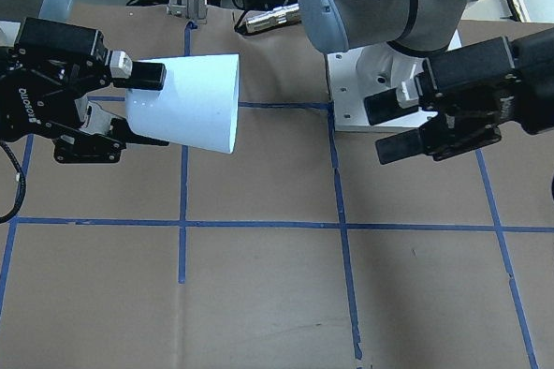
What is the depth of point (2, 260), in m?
0.925
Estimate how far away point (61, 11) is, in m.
0.937
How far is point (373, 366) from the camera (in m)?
0.870
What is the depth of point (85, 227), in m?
0.957
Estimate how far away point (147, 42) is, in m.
1.156
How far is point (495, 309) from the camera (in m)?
0.919
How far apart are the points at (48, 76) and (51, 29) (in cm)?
3.7
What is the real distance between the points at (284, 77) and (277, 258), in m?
0.362
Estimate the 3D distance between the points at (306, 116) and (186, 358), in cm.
47.4
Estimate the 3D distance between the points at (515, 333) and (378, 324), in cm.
19.0
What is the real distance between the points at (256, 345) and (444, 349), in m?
0.255
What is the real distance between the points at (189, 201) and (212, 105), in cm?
49.2
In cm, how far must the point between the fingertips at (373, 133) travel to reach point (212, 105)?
13.6
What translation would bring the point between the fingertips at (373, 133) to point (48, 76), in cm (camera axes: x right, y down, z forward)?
-25.7, -3.6, -3.6
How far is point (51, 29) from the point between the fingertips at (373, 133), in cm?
26.3
